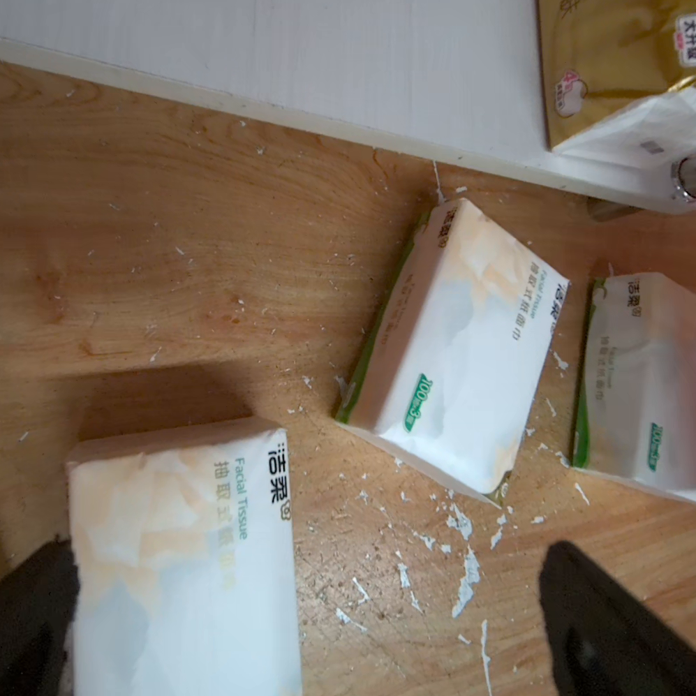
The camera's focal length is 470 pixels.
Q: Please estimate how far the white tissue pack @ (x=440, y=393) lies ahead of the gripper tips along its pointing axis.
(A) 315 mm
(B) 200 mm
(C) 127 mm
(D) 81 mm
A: C
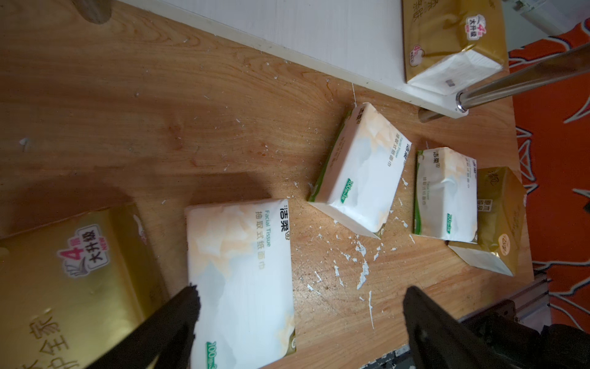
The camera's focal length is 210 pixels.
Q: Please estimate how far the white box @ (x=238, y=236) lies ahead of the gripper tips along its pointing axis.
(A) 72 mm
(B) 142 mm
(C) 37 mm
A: A
